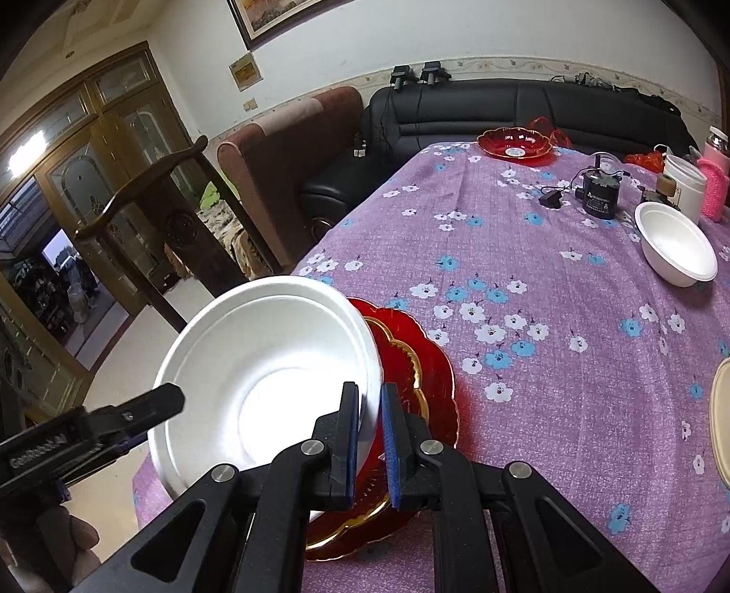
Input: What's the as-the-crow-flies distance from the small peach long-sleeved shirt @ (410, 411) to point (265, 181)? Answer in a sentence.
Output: I can't spot any small peach long-sleeved shirt.
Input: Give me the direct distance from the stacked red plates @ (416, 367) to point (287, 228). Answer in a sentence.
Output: The actual distance between the stacked red plates @ (416, 367) and point (287, 228) is close to 132.4 cm.
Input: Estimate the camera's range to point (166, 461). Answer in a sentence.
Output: From the lens, point (166, 461) is about 11.5 cm away.
